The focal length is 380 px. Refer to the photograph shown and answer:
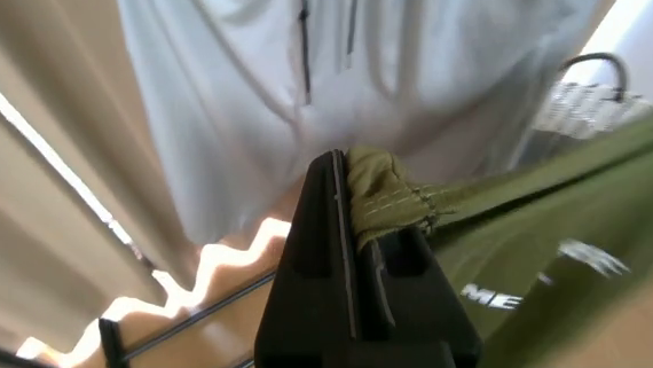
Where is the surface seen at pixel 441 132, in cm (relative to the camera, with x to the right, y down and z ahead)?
(13.8, -6.2, 45.0)

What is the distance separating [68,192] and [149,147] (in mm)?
133

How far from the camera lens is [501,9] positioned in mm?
303

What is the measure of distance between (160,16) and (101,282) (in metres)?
0.65

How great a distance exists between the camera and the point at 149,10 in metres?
0.41

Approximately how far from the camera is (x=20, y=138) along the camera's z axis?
44.5 cm

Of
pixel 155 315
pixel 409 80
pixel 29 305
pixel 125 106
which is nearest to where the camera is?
pixel 409 80

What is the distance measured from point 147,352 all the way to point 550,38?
984mm

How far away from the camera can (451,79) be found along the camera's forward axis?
0.37 meters

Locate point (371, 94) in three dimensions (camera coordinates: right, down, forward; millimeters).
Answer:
(54, -109, 451)

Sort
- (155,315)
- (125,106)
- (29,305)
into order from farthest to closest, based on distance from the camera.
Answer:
1. (155,315)
2. (29,305)
3. (125,106)

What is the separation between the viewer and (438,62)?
0.36 metres

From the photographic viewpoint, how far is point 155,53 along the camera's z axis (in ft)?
1.47

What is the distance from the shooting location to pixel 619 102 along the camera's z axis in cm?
76.2

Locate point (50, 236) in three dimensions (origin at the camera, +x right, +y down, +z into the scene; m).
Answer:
(-0.486, 0.093, 0.634)

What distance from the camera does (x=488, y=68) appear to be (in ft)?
1.14

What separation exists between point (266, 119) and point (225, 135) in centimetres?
6.6

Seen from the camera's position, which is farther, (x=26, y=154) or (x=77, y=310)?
(x=77, y=310)

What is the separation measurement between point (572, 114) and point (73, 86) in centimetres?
93.9

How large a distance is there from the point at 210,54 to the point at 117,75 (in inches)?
5.72

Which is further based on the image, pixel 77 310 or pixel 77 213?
pixel 77 310

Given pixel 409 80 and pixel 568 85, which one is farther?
pixel 568 85

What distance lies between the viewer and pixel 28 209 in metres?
0.56
